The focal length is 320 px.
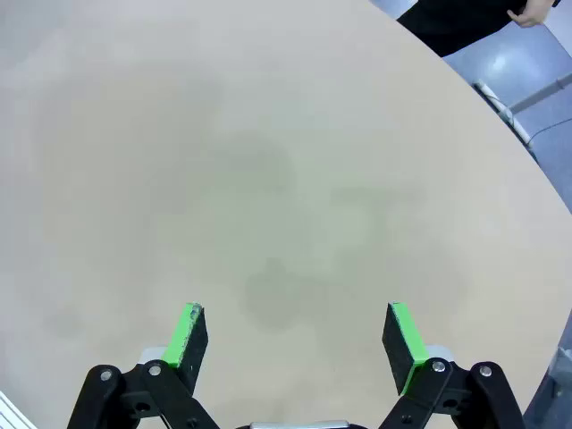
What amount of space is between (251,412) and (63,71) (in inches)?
14.50

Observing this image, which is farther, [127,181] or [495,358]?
[495,358]

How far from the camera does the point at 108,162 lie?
0.803 ft

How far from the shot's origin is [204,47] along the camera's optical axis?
27.1cm

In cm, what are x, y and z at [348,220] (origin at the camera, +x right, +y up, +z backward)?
(5.2, 0.0, -27.4)

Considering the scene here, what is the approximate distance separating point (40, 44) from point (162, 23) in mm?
149

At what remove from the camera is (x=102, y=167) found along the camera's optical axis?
243 mm

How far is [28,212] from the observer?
0.23 m

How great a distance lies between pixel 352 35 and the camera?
30.1 cm

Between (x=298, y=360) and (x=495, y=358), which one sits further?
(x=495, y=358)

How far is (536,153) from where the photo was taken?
57.12 inches

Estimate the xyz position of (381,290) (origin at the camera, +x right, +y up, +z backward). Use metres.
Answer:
(0.082, -0.062, -0.272)

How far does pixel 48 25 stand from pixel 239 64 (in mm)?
244

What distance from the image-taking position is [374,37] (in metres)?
0.31

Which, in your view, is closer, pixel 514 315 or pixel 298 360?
pixel 298 360

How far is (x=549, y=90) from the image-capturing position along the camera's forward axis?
1522mm

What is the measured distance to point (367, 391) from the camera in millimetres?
259

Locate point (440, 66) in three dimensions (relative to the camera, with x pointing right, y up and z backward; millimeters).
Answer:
(178, 179, -318)

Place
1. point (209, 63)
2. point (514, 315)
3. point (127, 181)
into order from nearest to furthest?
1. point (127, 181)
2. point (209, 63)
3. point (514, 315)

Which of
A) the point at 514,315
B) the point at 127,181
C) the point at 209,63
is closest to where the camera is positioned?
the point at 127,181

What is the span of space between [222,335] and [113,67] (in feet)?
0.87

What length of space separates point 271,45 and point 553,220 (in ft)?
1.35

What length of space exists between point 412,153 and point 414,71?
10.1 centimetres
